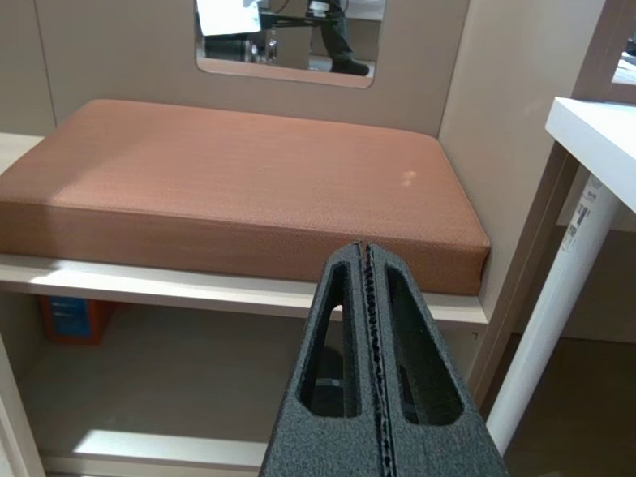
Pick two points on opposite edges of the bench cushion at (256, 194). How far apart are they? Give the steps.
Actual size ≈ 65.7 cm
Opposite edges: (5, 171), (476, 215)
Apparent size = sqrt((476 - 5)^2 + (215 - 171)^2) = 473 px
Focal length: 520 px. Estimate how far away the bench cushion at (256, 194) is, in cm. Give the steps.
Distance from the camera = focal length * actual size / apparent size = 520 * 65.7 / 473 = 72.2 cm
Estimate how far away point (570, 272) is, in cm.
55.8
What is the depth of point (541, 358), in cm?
62.2
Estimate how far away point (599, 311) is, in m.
1.315
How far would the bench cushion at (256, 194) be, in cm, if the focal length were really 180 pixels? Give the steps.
Distance from the camera = focal length * actual size / apparent size = 180 * 65.7 / 473 = 25.0 cm
